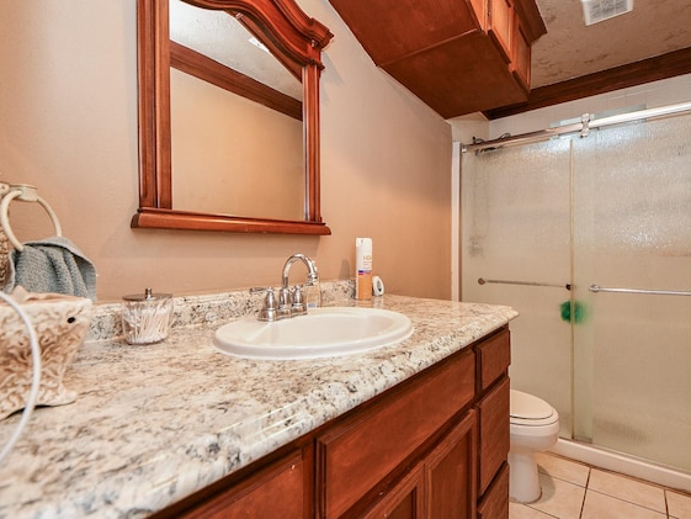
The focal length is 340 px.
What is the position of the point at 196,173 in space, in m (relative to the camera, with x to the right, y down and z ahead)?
(-0.38, -0.22, 0.90)

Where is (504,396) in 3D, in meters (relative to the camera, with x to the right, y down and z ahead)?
(0.49, 0.42, 1.04)

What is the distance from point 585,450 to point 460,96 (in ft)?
6.30

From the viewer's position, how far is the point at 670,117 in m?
1.54

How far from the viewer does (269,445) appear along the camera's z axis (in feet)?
1.22

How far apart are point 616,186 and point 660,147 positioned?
0.24 metres

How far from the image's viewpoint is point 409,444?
0.63 m

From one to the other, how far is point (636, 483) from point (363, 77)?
86.2 inches

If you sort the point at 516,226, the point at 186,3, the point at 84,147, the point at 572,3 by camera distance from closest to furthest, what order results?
the point at 84,147
the point at 186,3
the point at 572,3
the point at 516,226

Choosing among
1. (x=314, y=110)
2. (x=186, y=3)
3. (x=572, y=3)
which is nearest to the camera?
(x=186, y=3)

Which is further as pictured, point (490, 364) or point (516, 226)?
point (516, 226)

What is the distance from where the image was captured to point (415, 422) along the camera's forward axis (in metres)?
0.64

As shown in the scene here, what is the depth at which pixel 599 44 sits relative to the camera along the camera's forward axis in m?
1.78

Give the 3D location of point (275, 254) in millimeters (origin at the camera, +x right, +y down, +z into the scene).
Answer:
(-217, -15, 1090)

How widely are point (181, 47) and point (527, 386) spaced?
222 cm

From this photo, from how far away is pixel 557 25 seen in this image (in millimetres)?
1644

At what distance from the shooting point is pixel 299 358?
0.58m

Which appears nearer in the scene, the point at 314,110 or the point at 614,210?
the point at 314,110

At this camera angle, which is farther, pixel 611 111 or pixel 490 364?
pixel 611 111

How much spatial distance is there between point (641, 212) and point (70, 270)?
218cm

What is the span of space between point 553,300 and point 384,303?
1.24 meters

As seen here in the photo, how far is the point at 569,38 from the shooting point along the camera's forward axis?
174cm

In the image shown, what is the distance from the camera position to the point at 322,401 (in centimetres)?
44
